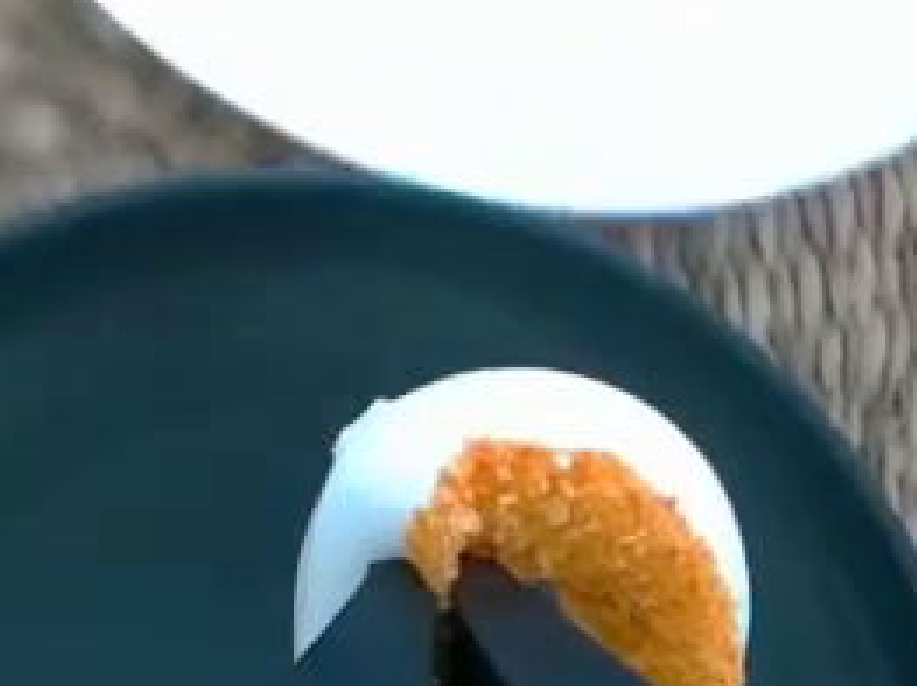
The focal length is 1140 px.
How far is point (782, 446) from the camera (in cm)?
16.0
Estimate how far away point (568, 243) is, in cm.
15.5
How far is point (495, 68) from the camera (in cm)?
16.7
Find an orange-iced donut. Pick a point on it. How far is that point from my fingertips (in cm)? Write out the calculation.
Where the fingertips would meet: at (437, 619), depth ≈ 11.0 cm
Orange-iced donut: at (551, 558), depth ≈ 10.6 cm
Ahead = object depth - fingertip depth = 10.6 - 11.0 = -0.4 cm
Right of the fingertips ≈ 1.0 cm
Down from the fingertips ≈ -0.6 cm
Straight-line distance = √(ahead² + right² + down²) = √((-0.4)² + 1.0² + (-0.6)²) = 1.2 cm
